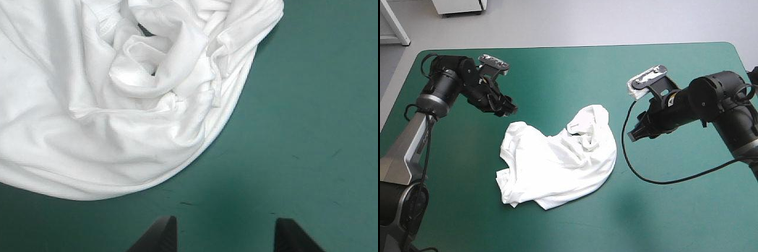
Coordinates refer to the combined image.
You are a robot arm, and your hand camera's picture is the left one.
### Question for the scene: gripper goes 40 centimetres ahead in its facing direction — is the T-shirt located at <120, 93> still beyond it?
no

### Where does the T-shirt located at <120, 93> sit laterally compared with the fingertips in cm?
Roughly 8.5 centimetres left for the T-shirt located at <120, 93>.

